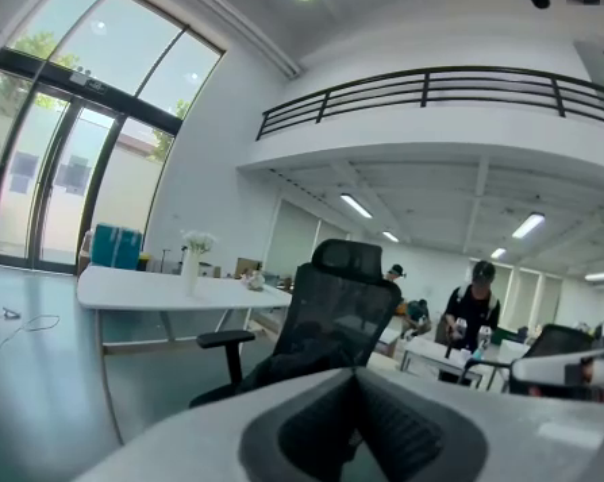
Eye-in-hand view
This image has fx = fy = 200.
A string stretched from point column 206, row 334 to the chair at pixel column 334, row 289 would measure 0.6 m.
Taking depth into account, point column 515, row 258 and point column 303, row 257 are 5.9 m apart.
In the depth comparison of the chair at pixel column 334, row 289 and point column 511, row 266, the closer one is the chair at pixel column 334, row 289.
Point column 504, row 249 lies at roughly 3.4 m from the camera.
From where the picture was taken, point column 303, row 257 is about 5.6 m away.
